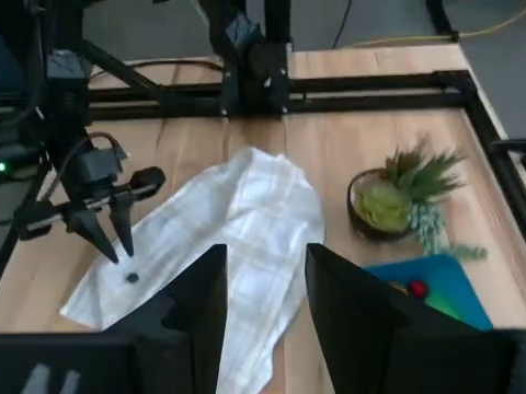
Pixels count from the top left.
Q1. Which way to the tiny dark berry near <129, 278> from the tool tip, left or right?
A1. My answer: left.

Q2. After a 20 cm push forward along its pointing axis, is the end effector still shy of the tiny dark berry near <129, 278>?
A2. yes

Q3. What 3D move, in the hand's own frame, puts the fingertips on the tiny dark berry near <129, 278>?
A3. Go 15.7 cm left, 21.6 cm down and 31.7 cm forward.

